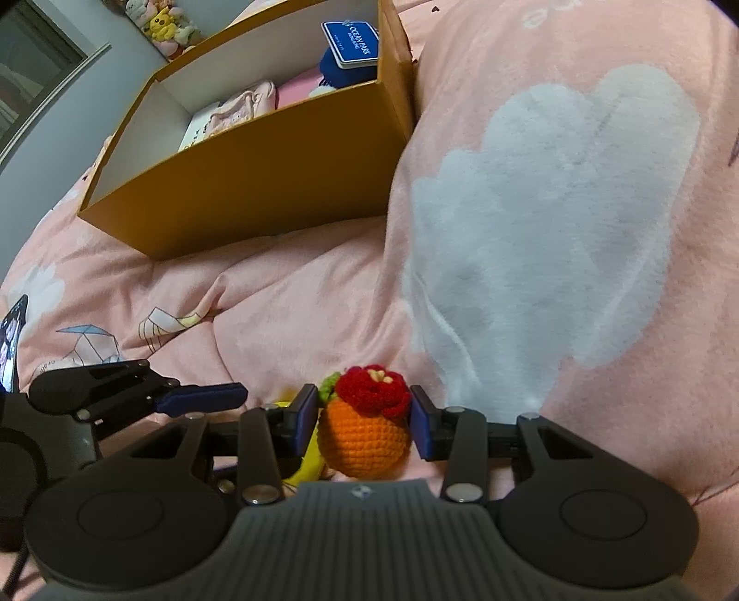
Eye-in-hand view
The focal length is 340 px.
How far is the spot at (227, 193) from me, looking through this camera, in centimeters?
Close to 23.9 cm.
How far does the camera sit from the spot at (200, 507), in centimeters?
4.9 cm.
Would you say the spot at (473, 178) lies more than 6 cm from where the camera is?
Yes
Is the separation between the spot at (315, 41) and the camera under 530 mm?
Yes
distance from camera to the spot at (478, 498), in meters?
I'd estimate 0.054 m.
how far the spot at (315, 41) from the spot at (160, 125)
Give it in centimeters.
approx 20.6 cm
